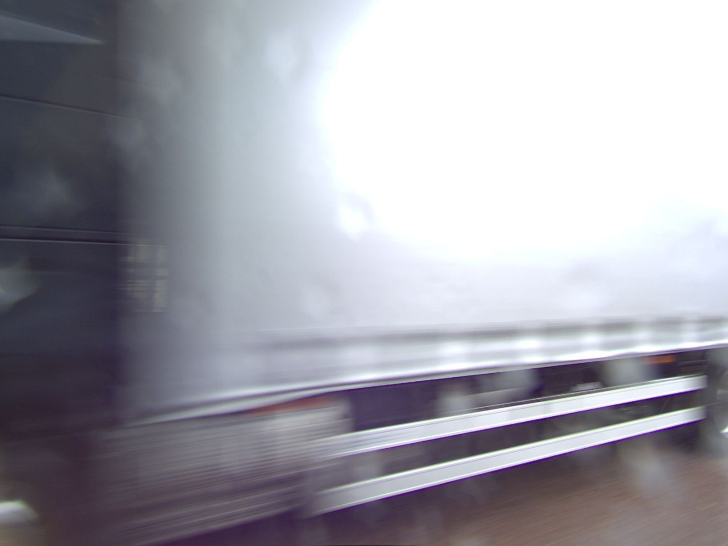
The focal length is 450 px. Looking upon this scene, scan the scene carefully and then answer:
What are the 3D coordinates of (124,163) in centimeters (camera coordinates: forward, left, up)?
(172, 91, 40)

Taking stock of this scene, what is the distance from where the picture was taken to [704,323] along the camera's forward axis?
357 cm

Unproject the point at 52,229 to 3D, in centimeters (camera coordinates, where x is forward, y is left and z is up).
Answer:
(166, 114, 15)

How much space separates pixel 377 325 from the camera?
220cm

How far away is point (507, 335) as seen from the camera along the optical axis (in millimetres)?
2612

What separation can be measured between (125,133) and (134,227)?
348mm

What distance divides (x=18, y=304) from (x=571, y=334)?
285 centimetres

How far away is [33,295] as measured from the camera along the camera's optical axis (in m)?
1.61

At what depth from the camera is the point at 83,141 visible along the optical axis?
1.65 metres

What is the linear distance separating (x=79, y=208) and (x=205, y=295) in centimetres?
55

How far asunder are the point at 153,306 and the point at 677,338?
352cm

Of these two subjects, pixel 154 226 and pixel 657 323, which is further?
pixel 657 323

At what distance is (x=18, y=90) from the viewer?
1547 millimetres

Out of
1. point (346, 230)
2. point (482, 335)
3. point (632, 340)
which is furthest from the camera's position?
point (632, 340)

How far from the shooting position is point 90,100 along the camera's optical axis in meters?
1.66

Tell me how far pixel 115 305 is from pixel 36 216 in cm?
39

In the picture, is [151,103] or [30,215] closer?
[30,215]

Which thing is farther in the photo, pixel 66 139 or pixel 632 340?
pixel 632 340

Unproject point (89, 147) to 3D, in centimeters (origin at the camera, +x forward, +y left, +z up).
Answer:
(166, 100, 44)

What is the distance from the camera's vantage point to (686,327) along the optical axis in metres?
3.22

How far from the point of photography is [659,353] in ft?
10.5

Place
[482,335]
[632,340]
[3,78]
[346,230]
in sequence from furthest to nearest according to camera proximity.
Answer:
[632,340] → [482,335] → [346,230] → [3,78]

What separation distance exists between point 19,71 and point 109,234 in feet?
1.96
